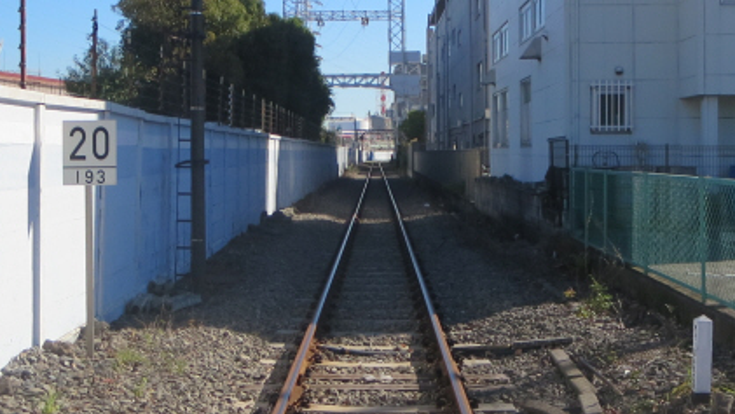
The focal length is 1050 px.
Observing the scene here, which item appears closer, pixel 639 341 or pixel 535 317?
pixel 639 341

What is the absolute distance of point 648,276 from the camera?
12544 millimetres

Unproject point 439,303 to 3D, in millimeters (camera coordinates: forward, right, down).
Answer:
(13667, 920, 1238)

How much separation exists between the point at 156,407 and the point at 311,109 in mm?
45506

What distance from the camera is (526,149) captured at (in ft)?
88.6

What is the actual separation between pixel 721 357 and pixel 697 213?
2330mm

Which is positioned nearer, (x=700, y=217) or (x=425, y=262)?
(x=700, y=217)

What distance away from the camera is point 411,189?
5601 cm

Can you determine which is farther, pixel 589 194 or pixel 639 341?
pixel 589 194

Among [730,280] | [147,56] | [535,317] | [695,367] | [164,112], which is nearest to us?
[695,367]

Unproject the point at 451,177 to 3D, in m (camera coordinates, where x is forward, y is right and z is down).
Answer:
(44.00, 3.48, -1.25)

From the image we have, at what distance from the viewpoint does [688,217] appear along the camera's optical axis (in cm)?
1154

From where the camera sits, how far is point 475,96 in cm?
4403

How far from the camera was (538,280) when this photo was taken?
51.3 feet

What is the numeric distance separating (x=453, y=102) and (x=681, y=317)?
1753 inches

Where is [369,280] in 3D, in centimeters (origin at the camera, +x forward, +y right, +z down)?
(1659, 2, 115)

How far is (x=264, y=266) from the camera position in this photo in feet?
58.7

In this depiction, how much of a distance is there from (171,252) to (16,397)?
762cm

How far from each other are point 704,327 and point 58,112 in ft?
20.5

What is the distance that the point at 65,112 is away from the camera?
1035 centimetres

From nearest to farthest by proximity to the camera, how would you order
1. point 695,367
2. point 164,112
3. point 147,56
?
point 695,367
point 164,112
point 147,56

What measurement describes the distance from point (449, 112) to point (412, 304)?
43.7 m

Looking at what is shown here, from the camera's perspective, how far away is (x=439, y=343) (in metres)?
10.2
